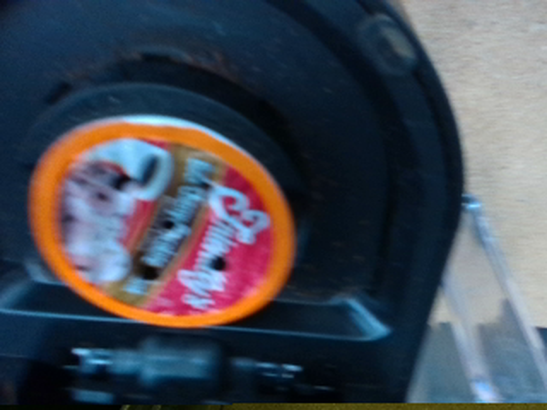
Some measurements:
(1) Out of the spot at pixel column 405, row 301 and the spot at pixel column 368, row 115, which is closer in?
Solution: The closer one is the spot at pixel column 368, row 115.
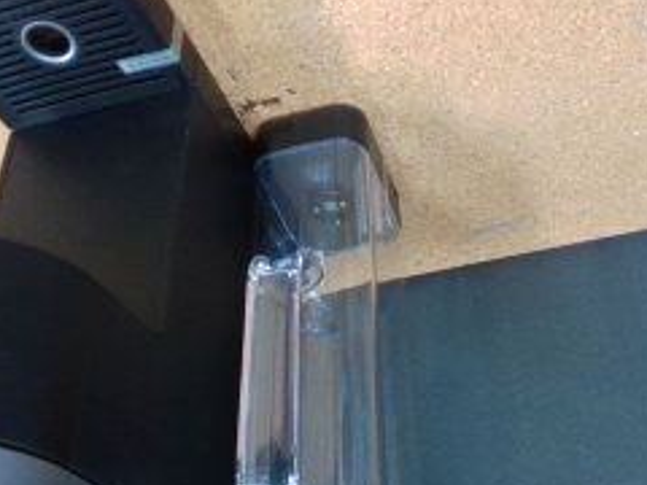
(2) Out of the spot at pixel column 119, row 454 and the spot at pixel column 354, row 278, which is closer in?
Solution: The closer one is the spot at pixel column 119, row 454.
